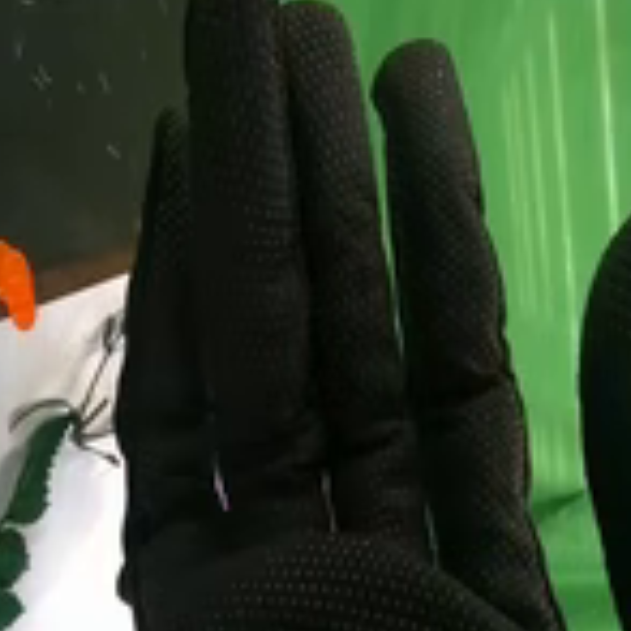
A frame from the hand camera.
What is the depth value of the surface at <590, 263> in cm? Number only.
122
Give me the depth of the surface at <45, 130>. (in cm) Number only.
21
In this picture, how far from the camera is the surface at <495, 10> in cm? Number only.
122
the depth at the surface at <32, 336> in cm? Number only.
20
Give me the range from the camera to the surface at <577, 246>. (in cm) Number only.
122
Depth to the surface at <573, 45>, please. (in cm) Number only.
118
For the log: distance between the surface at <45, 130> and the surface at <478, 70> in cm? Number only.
120
